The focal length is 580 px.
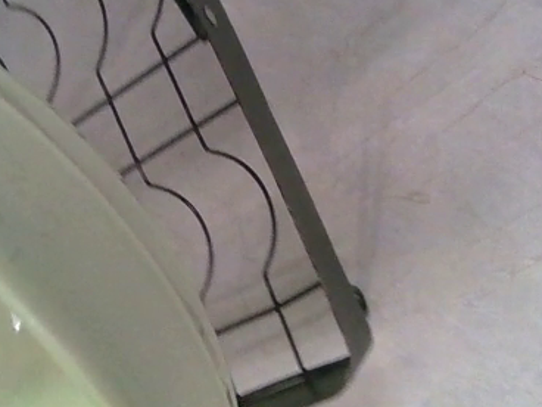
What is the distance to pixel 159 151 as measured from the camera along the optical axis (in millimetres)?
303

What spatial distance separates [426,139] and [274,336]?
117 millimetres

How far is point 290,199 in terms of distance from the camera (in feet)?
0.927

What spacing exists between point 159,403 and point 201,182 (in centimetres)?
24.1

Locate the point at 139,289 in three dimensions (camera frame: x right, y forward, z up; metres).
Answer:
(-0.015, 0.066, -0.010)

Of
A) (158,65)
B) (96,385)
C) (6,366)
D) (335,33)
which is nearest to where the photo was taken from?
(96,385)

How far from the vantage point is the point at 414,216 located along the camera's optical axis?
0.874 ft

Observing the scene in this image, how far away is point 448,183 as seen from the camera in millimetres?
262

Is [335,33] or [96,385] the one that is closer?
[96,385]

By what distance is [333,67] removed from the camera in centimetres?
27.7

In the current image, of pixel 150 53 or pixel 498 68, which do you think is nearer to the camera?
pixel 498 68

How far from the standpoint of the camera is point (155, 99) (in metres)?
0.305

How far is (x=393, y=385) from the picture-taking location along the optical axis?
10.62 inches

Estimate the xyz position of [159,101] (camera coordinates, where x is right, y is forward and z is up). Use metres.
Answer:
(-0.059, 0.304, 0.054)

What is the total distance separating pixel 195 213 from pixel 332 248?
72mm

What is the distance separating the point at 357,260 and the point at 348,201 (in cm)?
2.8

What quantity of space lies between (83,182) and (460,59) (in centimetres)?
22.6

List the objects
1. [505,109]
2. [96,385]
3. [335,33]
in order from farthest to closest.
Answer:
1. [335,33]
2. [505,109]
3. [96,385]

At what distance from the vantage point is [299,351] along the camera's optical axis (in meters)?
0.283

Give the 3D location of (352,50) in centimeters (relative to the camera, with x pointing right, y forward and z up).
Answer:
(3.7, 27.4, 7.0)

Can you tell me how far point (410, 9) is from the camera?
0.266 metres

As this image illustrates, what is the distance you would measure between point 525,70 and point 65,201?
235 millimetres

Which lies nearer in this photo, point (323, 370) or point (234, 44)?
point (323, 370)
